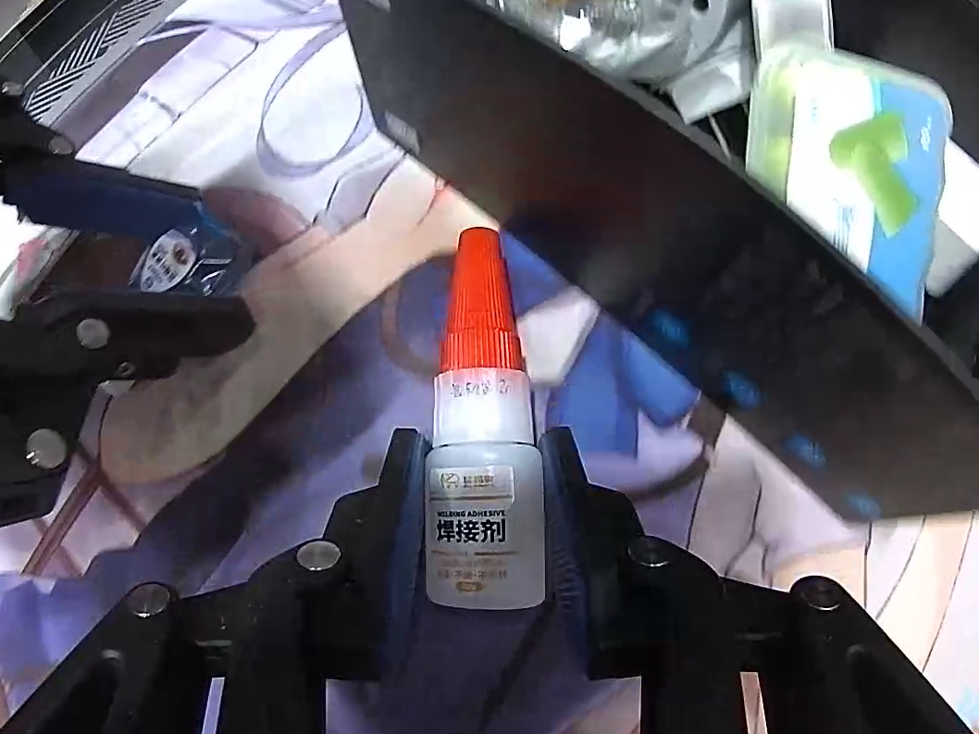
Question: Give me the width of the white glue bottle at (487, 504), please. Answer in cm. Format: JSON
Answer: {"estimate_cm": 2.1}

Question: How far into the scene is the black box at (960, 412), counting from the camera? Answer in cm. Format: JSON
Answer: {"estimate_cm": 6.1}

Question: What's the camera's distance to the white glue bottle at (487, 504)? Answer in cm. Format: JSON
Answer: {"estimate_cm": 10.6}

